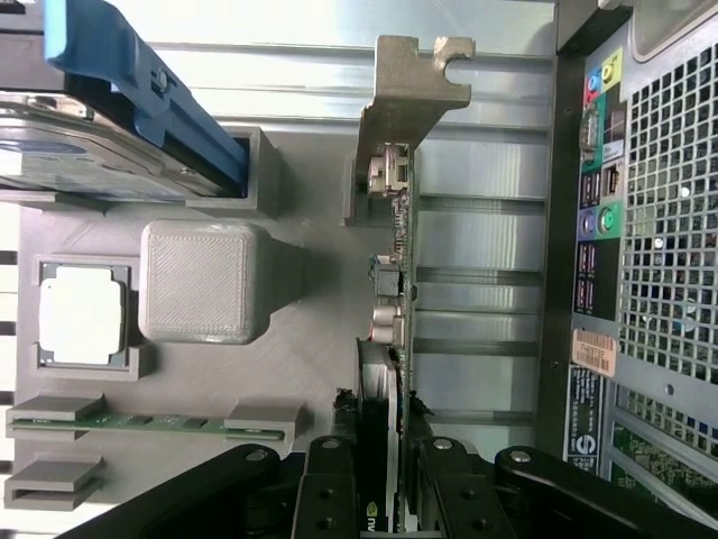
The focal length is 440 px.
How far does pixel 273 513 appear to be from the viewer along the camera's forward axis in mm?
95

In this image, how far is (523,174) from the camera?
0.245 metres

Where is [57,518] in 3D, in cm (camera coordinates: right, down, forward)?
(-17.4, 14.1, 25.4)

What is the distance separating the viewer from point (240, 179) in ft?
0.657

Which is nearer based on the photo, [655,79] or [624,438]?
[655,79]

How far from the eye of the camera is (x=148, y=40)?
0.246 meters

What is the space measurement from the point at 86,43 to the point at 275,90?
0.563 ft

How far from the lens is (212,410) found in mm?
243

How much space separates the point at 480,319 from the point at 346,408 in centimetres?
13.3

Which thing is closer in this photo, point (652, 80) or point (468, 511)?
point (468, 511)

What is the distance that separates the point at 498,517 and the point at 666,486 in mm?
153

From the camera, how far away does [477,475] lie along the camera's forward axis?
0.089m

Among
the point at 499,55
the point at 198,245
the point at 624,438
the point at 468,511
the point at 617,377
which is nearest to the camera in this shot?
the point at 468,511

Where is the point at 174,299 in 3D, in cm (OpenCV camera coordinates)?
(-4.2, 0.6, 10.1)

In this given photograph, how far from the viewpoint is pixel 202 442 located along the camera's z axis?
24.1 centimetres

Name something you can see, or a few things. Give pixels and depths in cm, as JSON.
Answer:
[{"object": "gpu", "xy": [395, 280], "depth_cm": 14.2}, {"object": "grey holder", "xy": [267, 417], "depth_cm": 22.7}]

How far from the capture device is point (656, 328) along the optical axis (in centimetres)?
16.6

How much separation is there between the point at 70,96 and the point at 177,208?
15.1 cm
